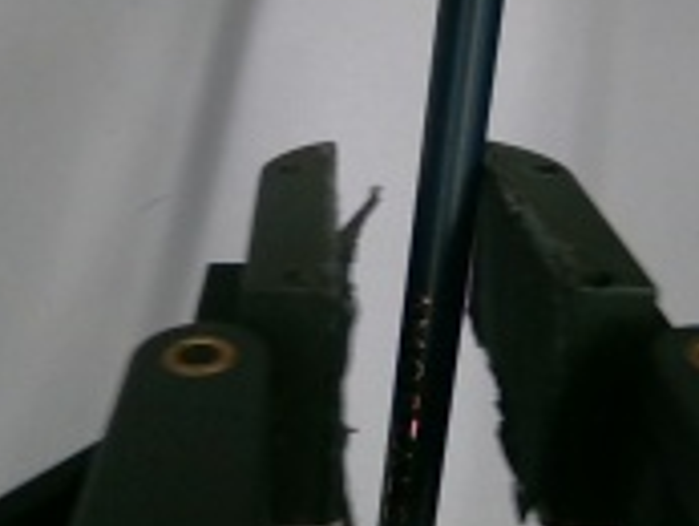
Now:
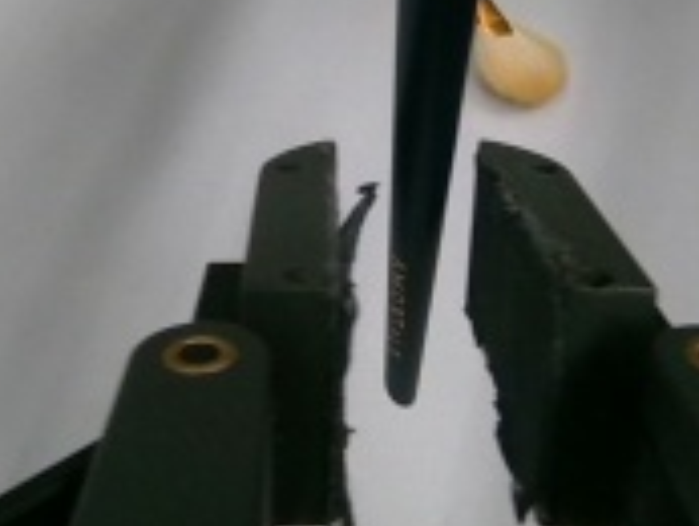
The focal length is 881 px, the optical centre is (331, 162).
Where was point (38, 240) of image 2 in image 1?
[18, 104]
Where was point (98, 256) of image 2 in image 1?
[75, 112]
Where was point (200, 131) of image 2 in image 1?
out of view
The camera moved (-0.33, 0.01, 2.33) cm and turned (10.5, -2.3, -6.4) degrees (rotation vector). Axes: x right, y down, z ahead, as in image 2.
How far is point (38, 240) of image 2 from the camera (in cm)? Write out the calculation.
Match in image 1: (18, 104)
Lens distortion: small
Corrected for the turn = (18, 104) rotated by (-10.5, 2.3, 6.4) degrees = (56, 233)
Shift in x = 56 - 38 = 18 px
Pixels from centre = 56 - 331 = -275 px
Depth = (focal length · move right - pixels from centre · move ahead) / shift = (881 · (-0.33) - (-275) · 2.33) / 18 = (-290.73 - (-640.75)) / 18 = 350.02 / 18 = 19.4 cm
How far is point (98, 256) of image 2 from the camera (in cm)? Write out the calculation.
Match in image 1: (75, 112)
Lens distortion: small
Corrected for the turn = (75, 112) rotated by (-10.5, 2.3, 6.4) degrees = (110, 247)
Shift in x = 110 - 98 = 12 px
Pixels from centre = 110 - 331 = -221 px
Depth = (focal length · move right - pixels from centre · move ahead) / shift = (881 · (-0.33) - (-221) · 2.33) / 12 = (-290.73 - (-514.93)) / 12 = 224.2 / 12 = 18.7 cm
